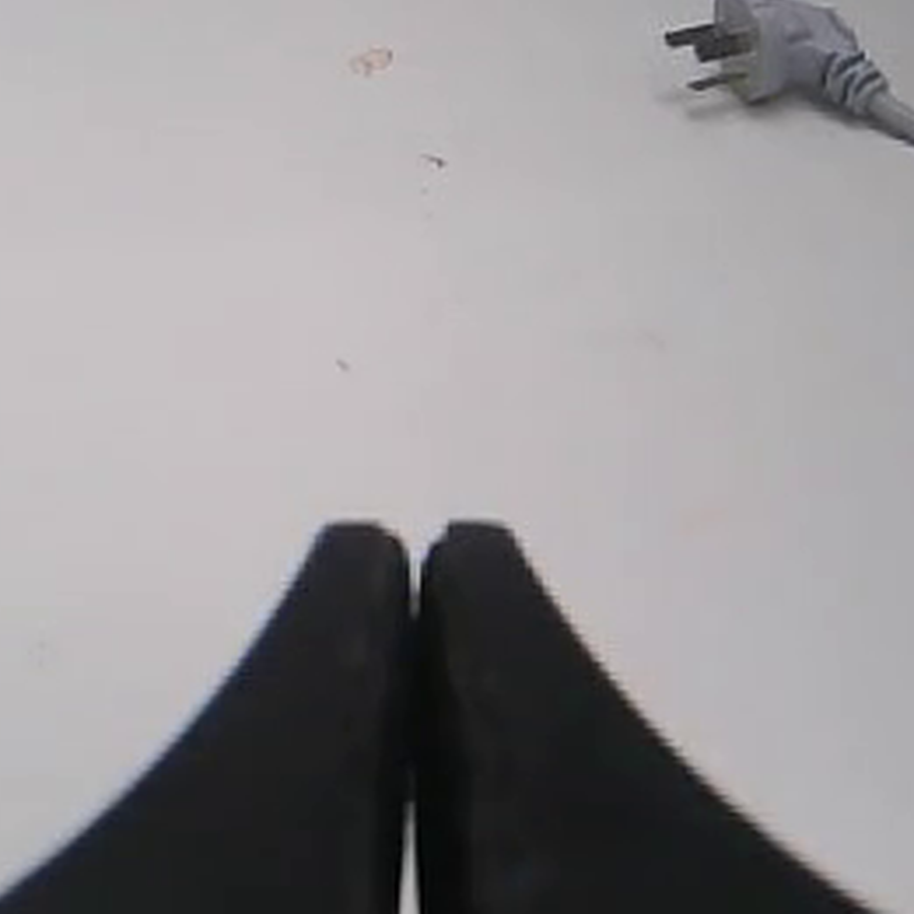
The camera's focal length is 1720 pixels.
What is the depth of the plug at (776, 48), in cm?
49.9
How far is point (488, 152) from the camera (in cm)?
51.3
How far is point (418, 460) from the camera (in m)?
0.400
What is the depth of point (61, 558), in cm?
38.2
